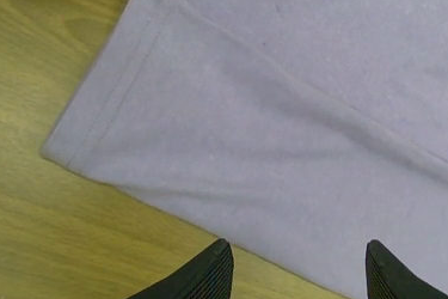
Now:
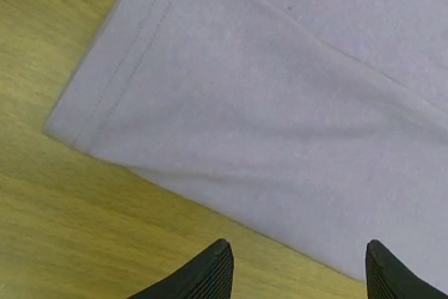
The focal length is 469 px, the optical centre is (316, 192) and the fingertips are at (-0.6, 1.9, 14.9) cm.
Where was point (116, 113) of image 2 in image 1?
[107, 137]
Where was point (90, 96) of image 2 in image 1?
[83, 122]
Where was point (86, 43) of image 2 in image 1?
[80, 76]
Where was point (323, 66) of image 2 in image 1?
[294, 95]
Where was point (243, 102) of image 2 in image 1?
[221, 127]
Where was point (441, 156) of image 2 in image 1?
[405, 175]
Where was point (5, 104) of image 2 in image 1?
[8, 132]
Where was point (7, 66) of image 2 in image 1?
[11, 98]
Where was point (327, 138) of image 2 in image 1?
[299, 159]
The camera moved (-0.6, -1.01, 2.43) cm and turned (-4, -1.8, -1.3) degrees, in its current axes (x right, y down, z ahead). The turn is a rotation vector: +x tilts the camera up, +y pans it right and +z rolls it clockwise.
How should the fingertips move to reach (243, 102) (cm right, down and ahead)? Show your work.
Match in image 1: (221, 127)
Lens distortion: small
With the camera's turn undone = (221, 127) rotated by (4, 1.8, 1.3) degrees = (237, 92)
Shift in y = 92 - 102 = -10 px
Pixels from centre = 92 - 192 = -100 px
Depth = (focal length * move down - pixels from centre * move ahead) / shift = (469 * (-1.01) - (-100) * 2.43) / (-10) = (-473.69 - (-243)) / (-10) = -230.69 / (-10) = 23.1 cm
Right of the camera = (x - centre x) * depth / focal length = (243 - 316) * 23.1 / 469 = -3.6 cm
Down from the camera = (y - centre y) * depth / focal length = (102 - 192) * 23.1 / 469 = -4.4 cm
Offset = (right, down, depth) - fingertips = (-3.6, -4.4, 23.1) - (-0.6, 1.9, 14.9) = (-3.0, -6.3, 8.2) cm
Between the fingers? no
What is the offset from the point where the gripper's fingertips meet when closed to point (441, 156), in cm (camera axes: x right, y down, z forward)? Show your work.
Match in image 1: (405, 175)
Lens distortion: small
With the camera's turn undone = (405, 175) rotated by (4, 1.8, 1.3) degrees = (422, 144)
Shift in x = 422 - 441 = -19 px
Pixels from centre = 422 - 316 = 106 px
Depth = (focal length * move right - pixels from centre * move ahead) / shift = (469 * (-0.6) - 106 * 2.43) / (-19) = (-281.4 - 257.58) / (-19) = -538.98 / (-19) = 28.4 cm
Right of the camera = (x - centre x) * depth / focal length = (441 - 316) * 28.4 / 469 = 7.6 cm
Down from the camera = (y - centre y) * depth / focal length = (156 - 192) * 28.4 / 469 = -2.2 cm
Offset = (right, down, depth) - fingertips = (7.6, -2.2, 28.4) - (-0.6, 1.9, 14.9) = (8.2, -4.1, 13.5) cm
Between the fingers? no
